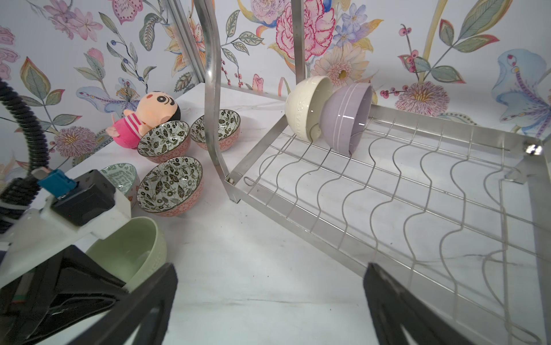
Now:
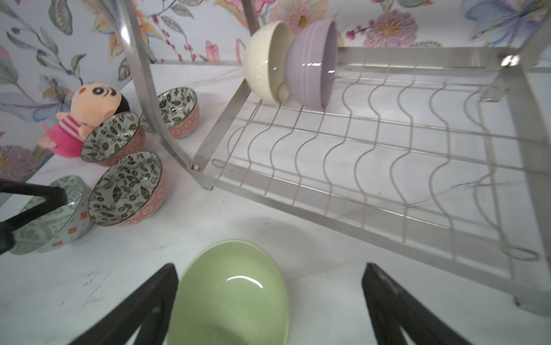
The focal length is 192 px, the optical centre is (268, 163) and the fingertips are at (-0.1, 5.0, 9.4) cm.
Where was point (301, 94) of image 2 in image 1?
[332, 138]
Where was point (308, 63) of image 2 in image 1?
[343, 115]
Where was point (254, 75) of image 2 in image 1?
[294, 114]
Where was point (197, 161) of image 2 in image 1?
[232, 176]
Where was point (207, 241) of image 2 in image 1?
[225, 248]
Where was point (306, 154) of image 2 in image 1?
[328, 191]
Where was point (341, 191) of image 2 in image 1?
[355, 232]
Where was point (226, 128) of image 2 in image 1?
[261, 153]
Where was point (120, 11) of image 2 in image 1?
[211, 55]
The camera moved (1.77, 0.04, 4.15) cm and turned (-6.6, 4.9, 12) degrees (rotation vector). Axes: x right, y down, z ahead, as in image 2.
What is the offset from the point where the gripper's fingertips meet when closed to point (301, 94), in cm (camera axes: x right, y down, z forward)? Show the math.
In image 1: (332, 138)
Lens distortion: small, but non-square pixels can throw off triangulation
Depth by eye ~ 26.8 cm
Right of the camera ~ 4.6 cm
Down from the camera ~ -9.0 cm
From the fingertips = (right, down, depth) - fingertips = (4.6, -9.0, 26.8) - (-0.1, 5.0, 9.4) = (4.7, -14.0, 17.4) cm
Would closing now pinch that exact spot? no
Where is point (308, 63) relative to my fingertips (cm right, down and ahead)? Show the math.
In image 1: (343, 115)
Lens distortion: small, but non-square pixels can throw off triangulation
Depth by eye ~ 24.1 cm
Right of the camera ~ 5.1 cm
Down from the camera ~ -11.7 cm
From the fingertips = (right, down, depth) - fingertips = (5.1, -11.7, 24.1) - (-0.1, 5.0, 9.4) = (5.2, -16.7, 14.7) cm
Would closing now pinch that exact spot? no
